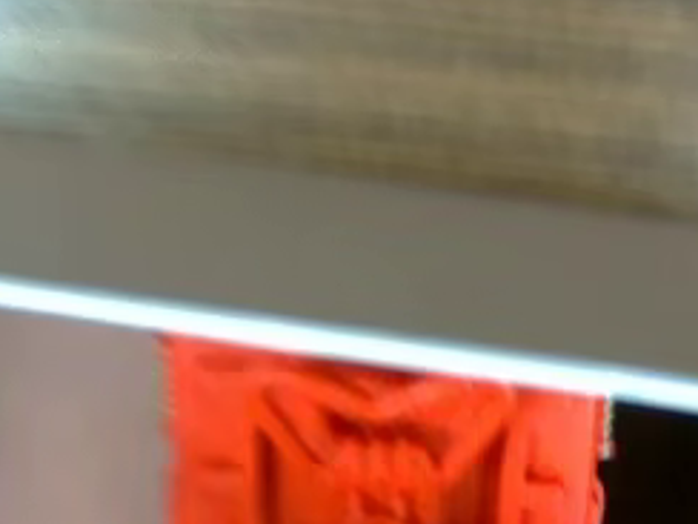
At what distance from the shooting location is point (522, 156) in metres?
0.155

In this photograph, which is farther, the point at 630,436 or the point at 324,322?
the point at 630,436

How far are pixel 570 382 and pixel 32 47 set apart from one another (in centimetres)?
12.1

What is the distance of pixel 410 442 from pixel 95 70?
0.313 feet

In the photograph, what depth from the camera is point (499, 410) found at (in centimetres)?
8.9

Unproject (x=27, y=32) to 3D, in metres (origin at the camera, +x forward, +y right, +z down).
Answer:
(0.155, -0.053, -0.038)

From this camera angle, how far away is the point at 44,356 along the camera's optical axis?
6.55 inches

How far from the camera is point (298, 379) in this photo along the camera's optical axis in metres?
0.089

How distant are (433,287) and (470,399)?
1.2 centimetres

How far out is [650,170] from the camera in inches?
6.06

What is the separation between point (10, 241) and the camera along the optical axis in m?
0.079

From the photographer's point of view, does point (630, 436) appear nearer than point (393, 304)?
No

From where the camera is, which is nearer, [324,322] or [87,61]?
[324,322]

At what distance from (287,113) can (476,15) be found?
3.4cm

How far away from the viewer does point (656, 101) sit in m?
0.152

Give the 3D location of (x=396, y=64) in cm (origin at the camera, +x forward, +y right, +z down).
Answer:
(15.3, 0.7, -3.2)

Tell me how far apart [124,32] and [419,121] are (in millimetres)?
50

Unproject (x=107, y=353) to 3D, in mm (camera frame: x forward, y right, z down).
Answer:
(165, -44, 17)

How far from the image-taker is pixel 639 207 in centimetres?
15.5

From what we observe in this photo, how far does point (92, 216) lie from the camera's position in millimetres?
95

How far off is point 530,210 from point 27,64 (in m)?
0.086
